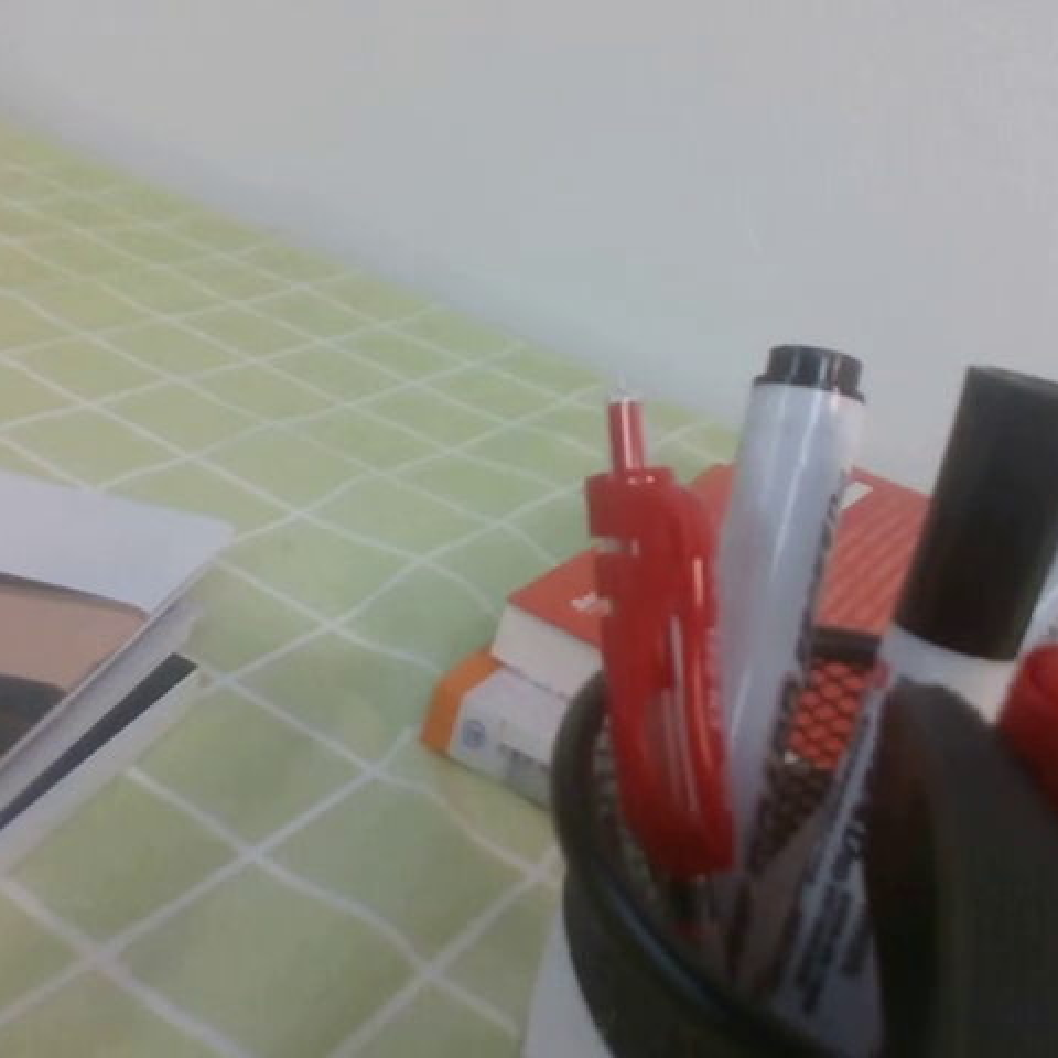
> To place a cup beside the black-capped marker at <995, 519> on the side away from the grey marker at <785, 554>, should it go right or left of the black-capped marker at <995, 519> in the image?
right
> Reading the image from left to right, which do you come to first, the grey marker at <785, 554> or the black-capped marker at <995, 519>?
the grey marker
